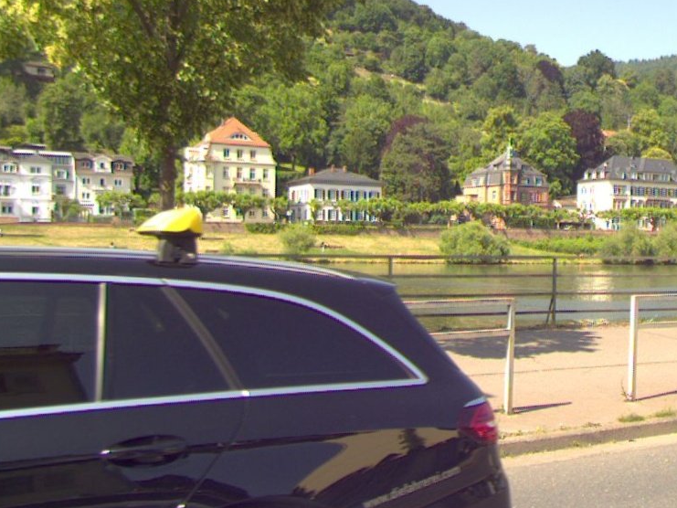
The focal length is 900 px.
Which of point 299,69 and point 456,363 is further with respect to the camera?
point 299,69

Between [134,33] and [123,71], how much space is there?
2.08 feet

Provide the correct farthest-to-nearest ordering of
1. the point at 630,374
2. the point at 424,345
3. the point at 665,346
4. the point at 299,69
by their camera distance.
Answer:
the point at 299,69 > the point at 665,346 > the point at 630,374 > the point at 424,345

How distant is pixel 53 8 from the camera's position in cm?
1021

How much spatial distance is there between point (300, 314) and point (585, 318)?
36.5 feet

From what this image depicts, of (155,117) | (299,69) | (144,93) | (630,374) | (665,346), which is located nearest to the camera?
(630,374)

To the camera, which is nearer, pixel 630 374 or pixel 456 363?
pixel 456 363

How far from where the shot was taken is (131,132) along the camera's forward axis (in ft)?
39.4

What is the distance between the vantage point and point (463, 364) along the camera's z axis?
3.33 metres

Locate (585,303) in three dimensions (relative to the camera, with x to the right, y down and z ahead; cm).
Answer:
(385, 75, 1365)

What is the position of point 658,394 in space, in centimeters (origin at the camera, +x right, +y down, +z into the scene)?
(292, 123, 791)

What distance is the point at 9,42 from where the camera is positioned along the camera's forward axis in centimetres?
1009

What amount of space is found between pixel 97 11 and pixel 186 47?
3.27ft

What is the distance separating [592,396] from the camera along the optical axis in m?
8.01

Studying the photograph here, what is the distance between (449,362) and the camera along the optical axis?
3281 mm

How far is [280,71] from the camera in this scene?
37.8 ft

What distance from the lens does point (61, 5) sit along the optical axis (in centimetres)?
907

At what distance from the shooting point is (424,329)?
127 inches

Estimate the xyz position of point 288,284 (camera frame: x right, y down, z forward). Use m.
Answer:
(-0.16, 0.10, 2.99)

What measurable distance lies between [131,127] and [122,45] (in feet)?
9.01

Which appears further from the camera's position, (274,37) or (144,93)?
(144,93)

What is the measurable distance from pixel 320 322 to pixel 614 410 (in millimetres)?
4812

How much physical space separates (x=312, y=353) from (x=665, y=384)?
20.7ft
